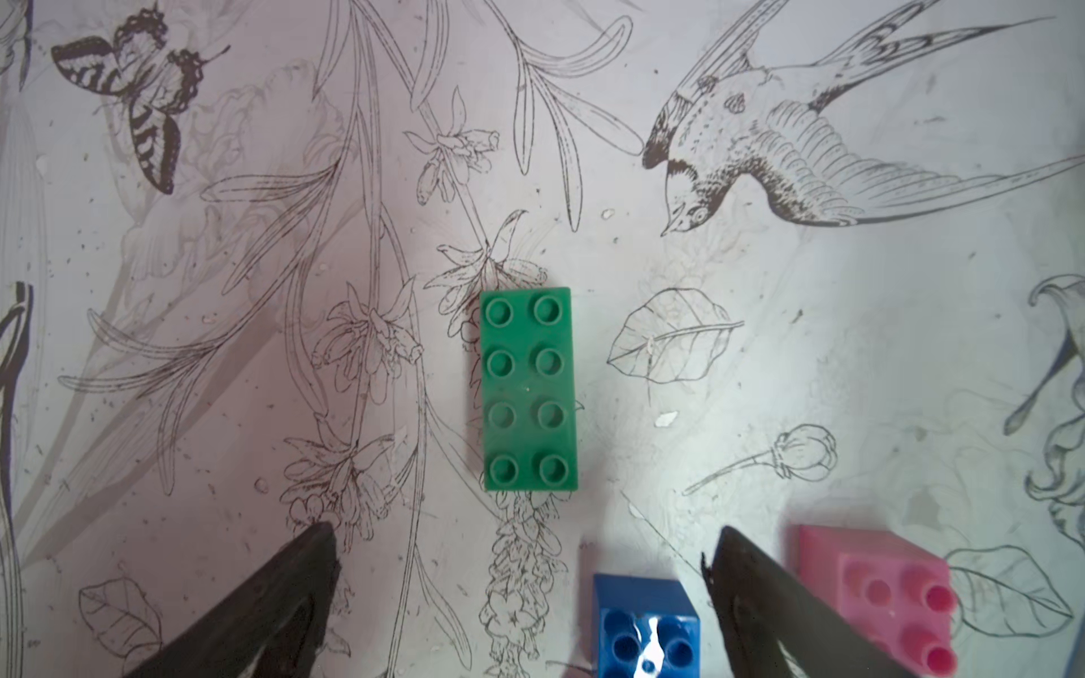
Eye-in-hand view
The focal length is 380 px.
If someone viewed this photo upside down, would the blue brick located at x=645, y=622 look higher than the green brick located at x=529, y=388 to them? Yes.
If y increases upward from the bottom of the image, is the y of the blue brick located at x=645, y=622 minus the y of the green brick located at x=529, y=388 positive or negative? Negative.
